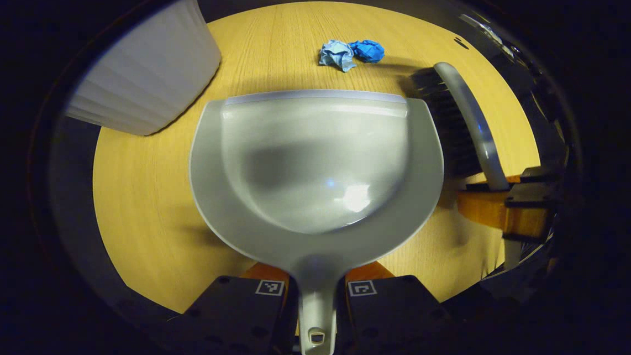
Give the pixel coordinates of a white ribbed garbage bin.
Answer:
(145,72)

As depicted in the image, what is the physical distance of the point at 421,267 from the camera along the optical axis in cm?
13.7

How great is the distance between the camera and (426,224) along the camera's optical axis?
14.1 cm

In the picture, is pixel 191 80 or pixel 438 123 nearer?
pixel 191 80

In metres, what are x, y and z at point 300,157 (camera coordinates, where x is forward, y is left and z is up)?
(0.132, 0.011, 0.017)

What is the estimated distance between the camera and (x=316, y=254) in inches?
4.23

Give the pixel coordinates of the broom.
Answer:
[468, 125]

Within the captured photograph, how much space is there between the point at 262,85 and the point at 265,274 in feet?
0.577

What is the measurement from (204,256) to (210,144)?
0.376 feet

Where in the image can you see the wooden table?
(145, 210)

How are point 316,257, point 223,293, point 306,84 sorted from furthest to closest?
point 306,84 > point 316,257 > point 223,293

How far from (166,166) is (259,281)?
15.3 cm

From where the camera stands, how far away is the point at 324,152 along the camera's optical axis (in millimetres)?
133

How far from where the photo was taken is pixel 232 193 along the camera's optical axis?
0.413 ft

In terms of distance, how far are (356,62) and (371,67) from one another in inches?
0.70

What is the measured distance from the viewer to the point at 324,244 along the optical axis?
0.381 ft

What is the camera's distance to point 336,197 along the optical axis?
132 mm

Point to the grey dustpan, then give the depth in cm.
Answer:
(316, 161), 13.3 cm

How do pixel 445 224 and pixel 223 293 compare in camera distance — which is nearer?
pixel 223 293

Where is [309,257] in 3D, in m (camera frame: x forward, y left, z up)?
(0.105, 0.004, -0.059)

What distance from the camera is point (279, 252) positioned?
106mm
